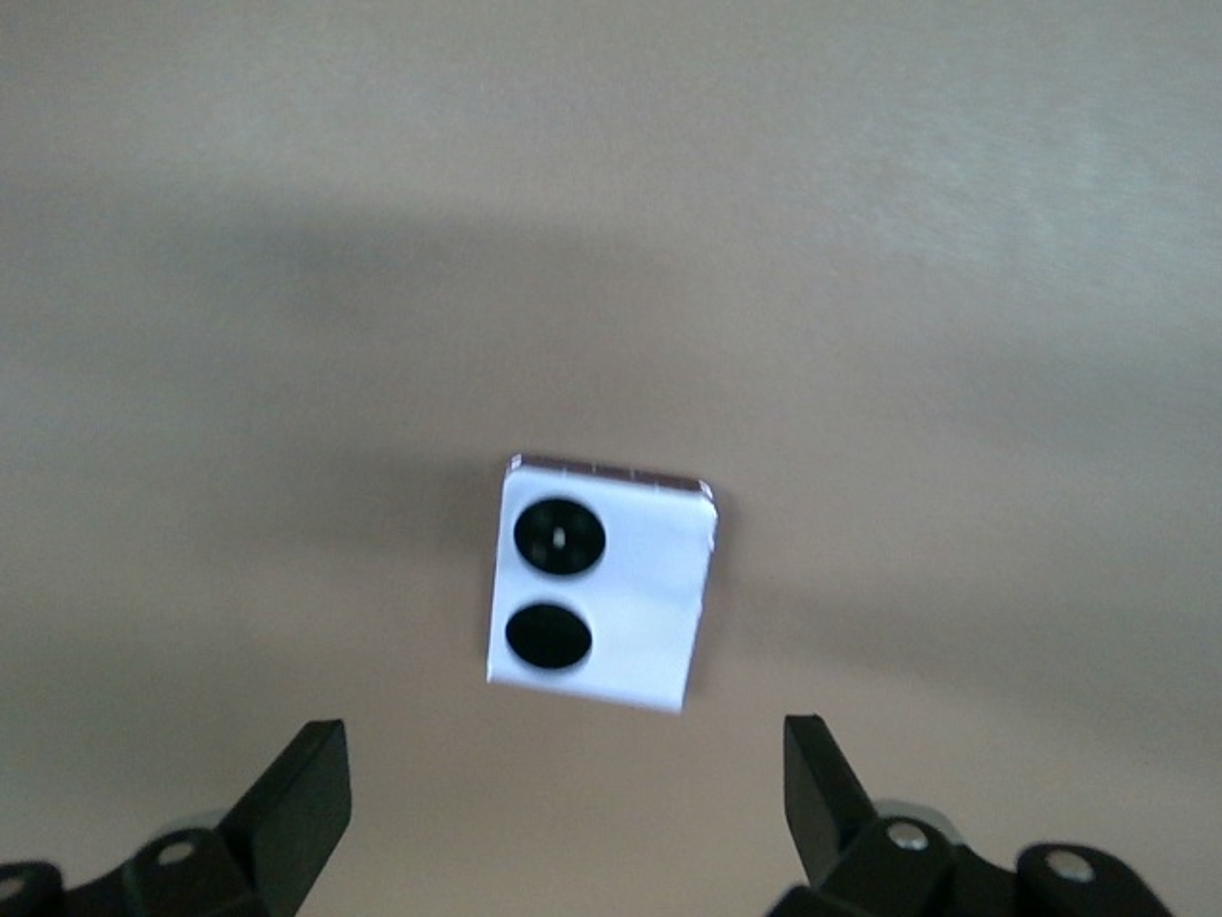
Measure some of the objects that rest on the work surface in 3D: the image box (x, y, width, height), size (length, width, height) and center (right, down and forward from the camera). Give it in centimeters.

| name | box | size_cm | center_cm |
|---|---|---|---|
| white box | [487, 455, 231, 258] | [8.5, 7.2, 1.7] | [-0.4, 4.4, 26.2] |

